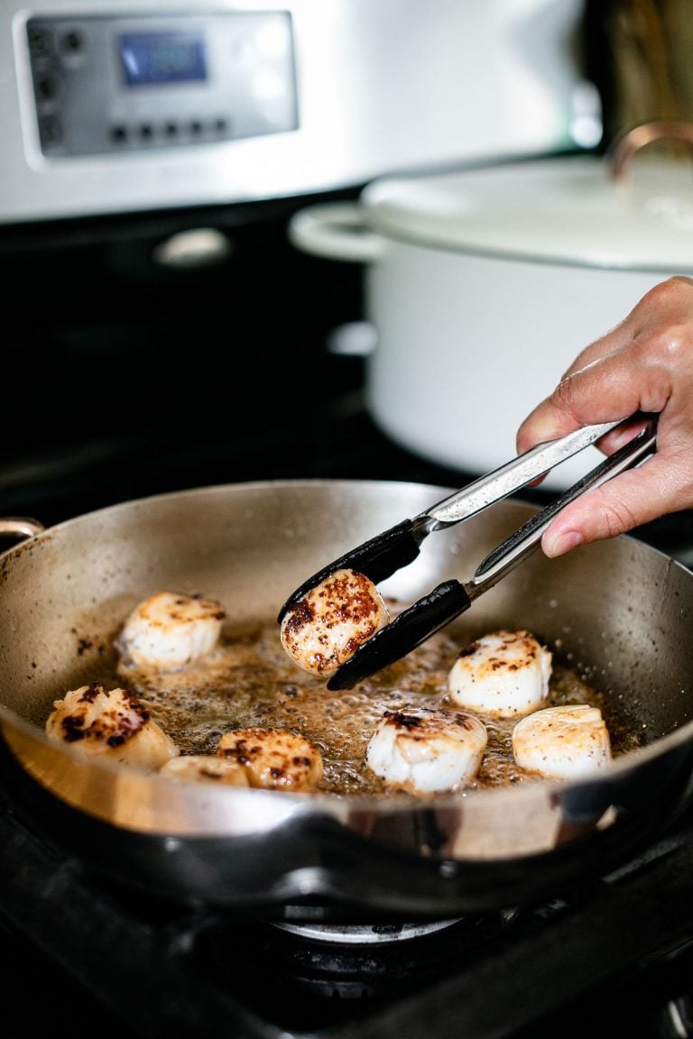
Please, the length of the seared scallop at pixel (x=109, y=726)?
roughly 4.4 cm
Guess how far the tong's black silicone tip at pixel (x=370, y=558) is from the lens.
roughly 57.1 cm
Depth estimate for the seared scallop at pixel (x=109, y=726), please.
roughly 53.7 cm
